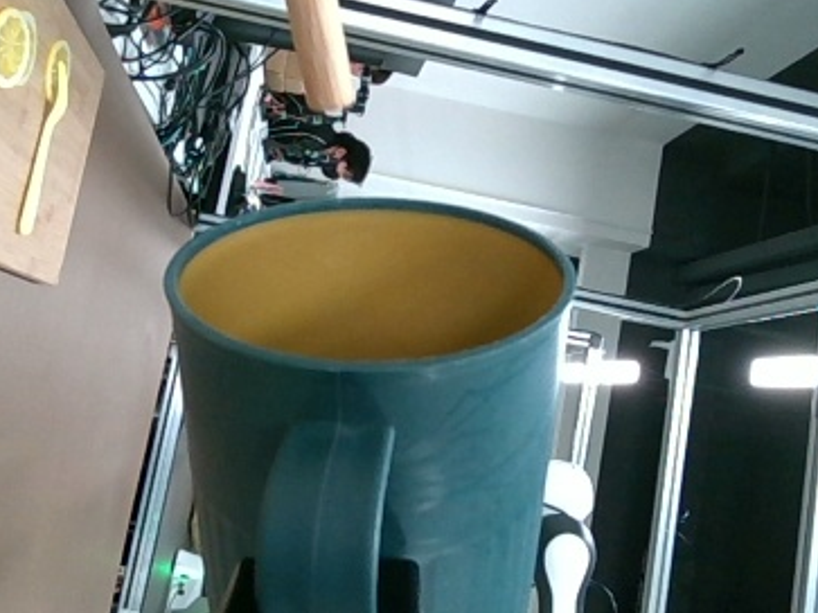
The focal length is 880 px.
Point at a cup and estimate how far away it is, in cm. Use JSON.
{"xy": [427, 460], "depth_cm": 14.6}
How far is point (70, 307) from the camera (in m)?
1.059
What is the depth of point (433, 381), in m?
0.140
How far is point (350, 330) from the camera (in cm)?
20.8
